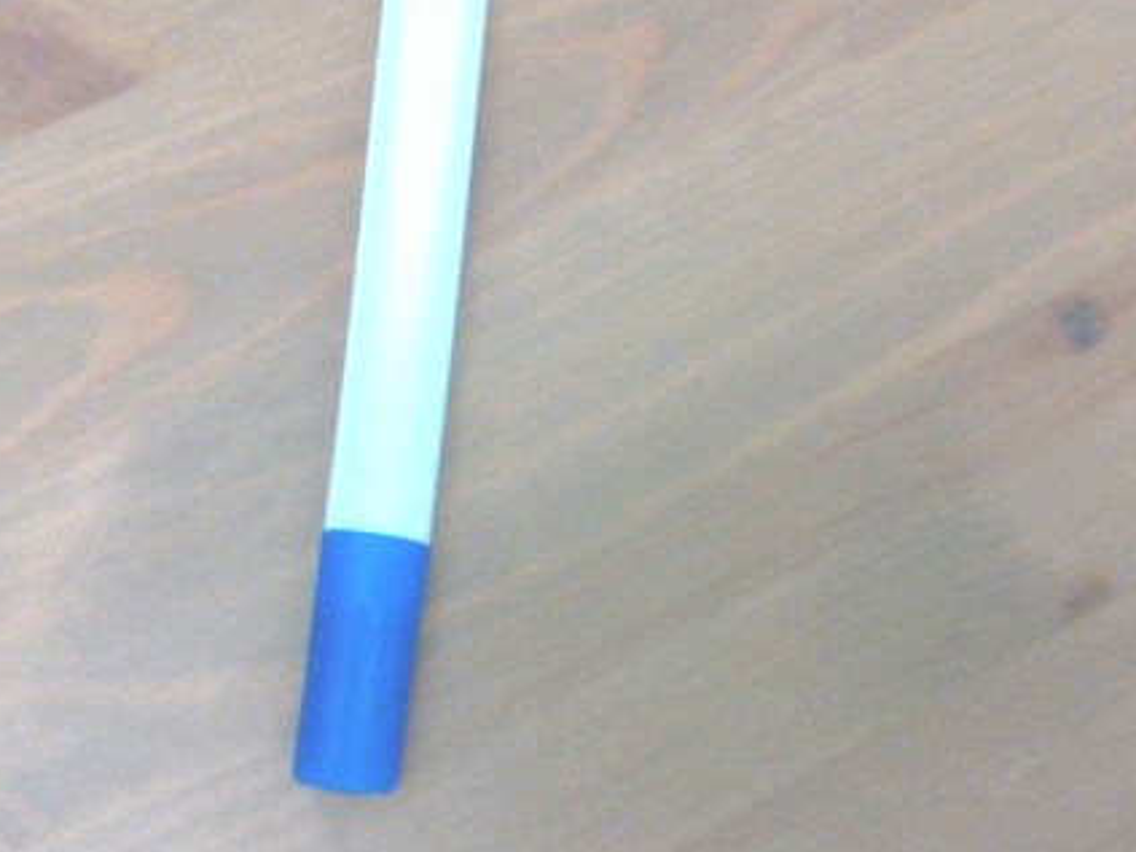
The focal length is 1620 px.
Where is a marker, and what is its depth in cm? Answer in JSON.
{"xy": [374, 555], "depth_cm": 22.1}
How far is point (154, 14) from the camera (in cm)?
24.4
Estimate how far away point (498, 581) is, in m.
0.236
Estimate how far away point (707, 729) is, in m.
0.236
